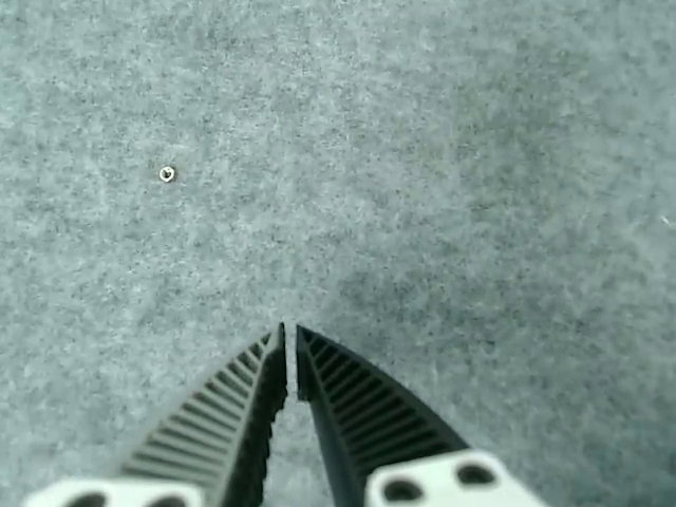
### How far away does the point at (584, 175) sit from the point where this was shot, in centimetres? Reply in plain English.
From the lens, the point at (584, 175) is about 17.2 cm away.

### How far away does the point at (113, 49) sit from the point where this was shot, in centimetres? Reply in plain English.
From the lens, the point at (113, 49) is about 18.2 cm away.

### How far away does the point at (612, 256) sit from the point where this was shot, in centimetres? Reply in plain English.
From the lens, the point at (612, 256) is about 16.8 cm away.

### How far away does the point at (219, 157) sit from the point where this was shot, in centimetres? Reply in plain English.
From the lens, the point at (219, 157) is about 17.6 cm away.

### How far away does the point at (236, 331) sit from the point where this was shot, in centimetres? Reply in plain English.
From the lens, the point at (236, 331) is about 16.7 cm away.

